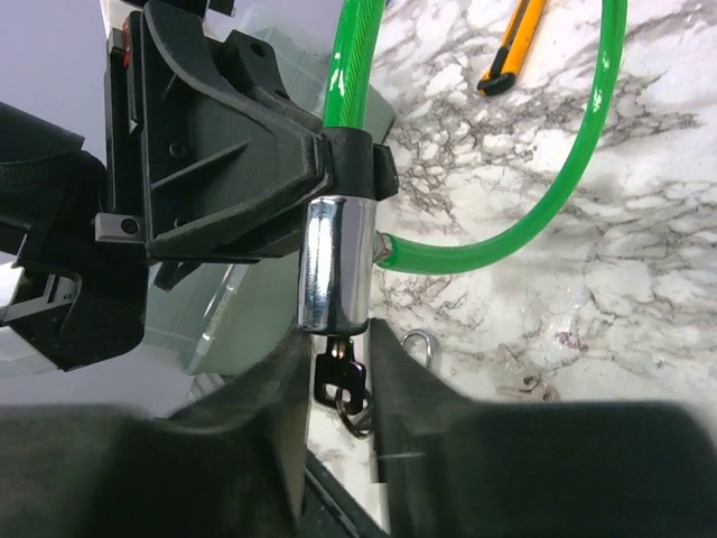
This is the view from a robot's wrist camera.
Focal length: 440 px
(1) Is the fingertip distance to the yellow utility knife shorter than 60 centimetres?
[A] Yes
[B] No
Solution: [A]
